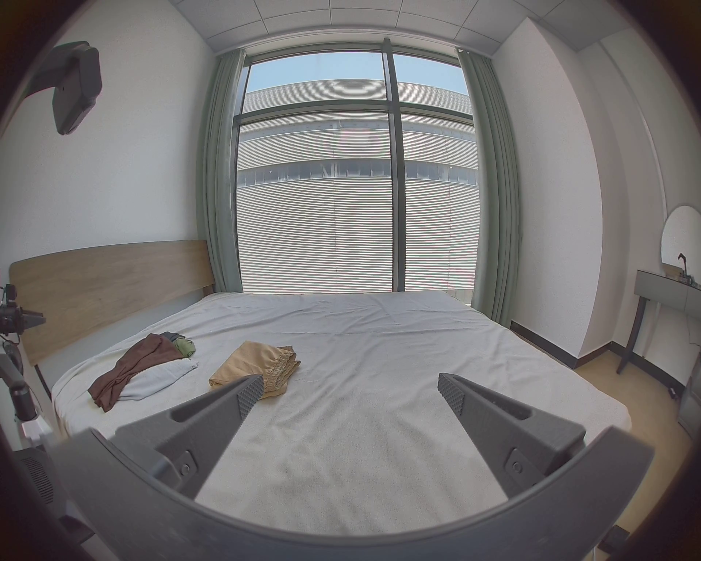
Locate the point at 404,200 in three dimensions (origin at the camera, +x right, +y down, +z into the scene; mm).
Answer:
(426, -627, 1388)

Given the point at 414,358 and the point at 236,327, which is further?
the point at 236,327

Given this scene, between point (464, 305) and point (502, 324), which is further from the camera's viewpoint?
point (502, 324)

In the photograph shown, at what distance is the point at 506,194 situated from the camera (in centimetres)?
122.6

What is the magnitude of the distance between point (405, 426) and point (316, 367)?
33.4 centimetres

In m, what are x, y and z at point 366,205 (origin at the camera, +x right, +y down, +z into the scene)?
(0.136, -0.629, 1.508)

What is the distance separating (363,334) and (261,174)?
155.8 cm

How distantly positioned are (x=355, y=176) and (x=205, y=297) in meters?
1.59

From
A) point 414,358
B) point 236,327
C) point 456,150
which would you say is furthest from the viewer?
point 456,150

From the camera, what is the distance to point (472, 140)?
1.31m

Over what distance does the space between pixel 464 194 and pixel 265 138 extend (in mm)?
1823

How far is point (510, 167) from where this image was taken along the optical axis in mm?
1181

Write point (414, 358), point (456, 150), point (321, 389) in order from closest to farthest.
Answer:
1. point (321, 389)
2. point (414, 358)
3. point (456, 150)

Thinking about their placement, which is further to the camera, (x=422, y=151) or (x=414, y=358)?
(x=422, y=151)

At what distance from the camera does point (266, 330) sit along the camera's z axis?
32.89 inches

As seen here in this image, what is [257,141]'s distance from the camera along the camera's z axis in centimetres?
137.4

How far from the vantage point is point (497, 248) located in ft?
4.37

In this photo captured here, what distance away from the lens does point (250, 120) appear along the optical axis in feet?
4.27

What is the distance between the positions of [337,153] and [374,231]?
74.6cm

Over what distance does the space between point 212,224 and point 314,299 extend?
1072 millimetres

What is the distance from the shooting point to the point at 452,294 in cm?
154.3

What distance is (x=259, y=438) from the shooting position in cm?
31.8

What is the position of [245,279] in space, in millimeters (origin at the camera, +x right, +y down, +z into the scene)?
(-936, -14, 1560)
